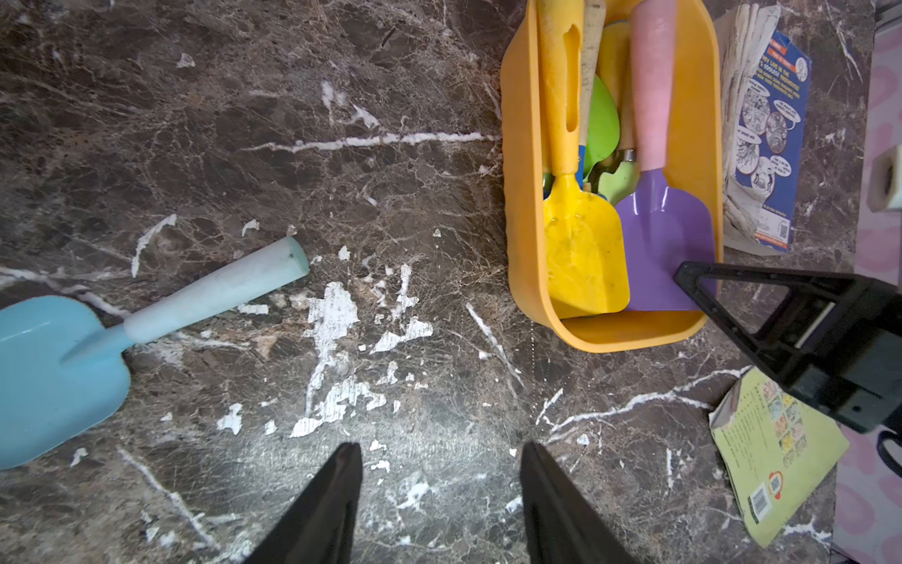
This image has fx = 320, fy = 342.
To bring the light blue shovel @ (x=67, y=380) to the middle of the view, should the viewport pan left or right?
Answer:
Left.
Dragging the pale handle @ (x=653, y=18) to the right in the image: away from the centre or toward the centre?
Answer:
Away from the centre.
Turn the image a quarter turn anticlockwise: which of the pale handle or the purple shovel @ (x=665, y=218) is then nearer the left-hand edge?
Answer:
The pale handle.
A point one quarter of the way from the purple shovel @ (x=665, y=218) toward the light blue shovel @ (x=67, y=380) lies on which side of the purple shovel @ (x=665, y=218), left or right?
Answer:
Left.
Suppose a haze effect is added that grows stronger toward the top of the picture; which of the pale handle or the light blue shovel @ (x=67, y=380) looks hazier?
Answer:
The pale handle.
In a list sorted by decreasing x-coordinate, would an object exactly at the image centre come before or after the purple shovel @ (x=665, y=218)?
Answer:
After.
